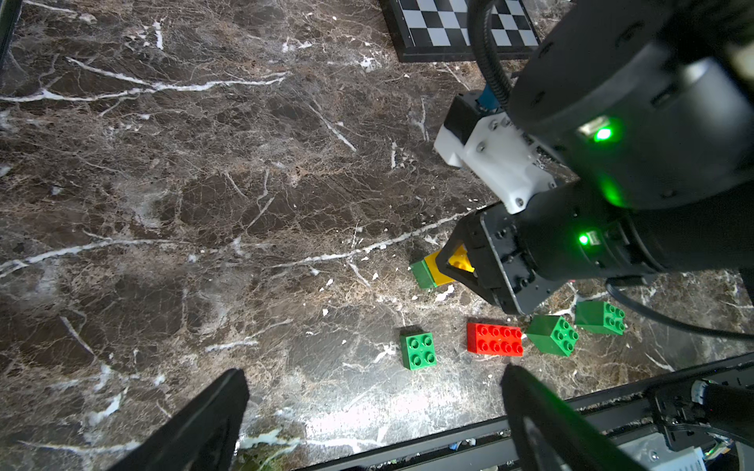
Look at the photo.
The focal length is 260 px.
Horizontally, the green end brick near (551, 332) is offset from the gripper to the right.
The fingertips would come level with the green end brick near (551, 332) after a forward move of seventeen centimetres.
